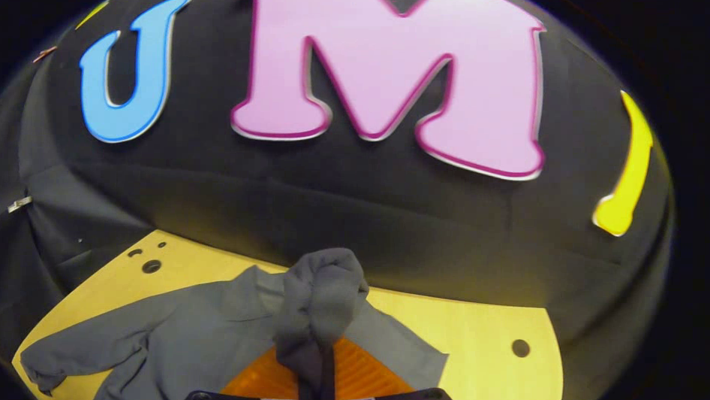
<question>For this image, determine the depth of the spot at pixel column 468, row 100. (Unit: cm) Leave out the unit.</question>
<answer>22.3</answer>
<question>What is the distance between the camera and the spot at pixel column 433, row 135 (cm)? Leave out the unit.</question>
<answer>25.2</answer>
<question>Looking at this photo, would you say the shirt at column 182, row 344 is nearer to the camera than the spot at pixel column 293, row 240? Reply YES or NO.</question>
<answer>YES</answer>
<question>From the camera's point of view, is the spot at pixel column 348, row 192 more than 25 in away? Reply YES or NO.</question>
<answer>NO</answer>
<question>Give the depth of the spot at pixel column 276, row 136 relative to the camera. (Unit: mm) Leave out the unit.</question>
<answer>265</answer>
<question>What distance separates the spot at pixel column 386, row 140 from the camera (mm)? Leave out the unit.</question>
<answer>264</answer>
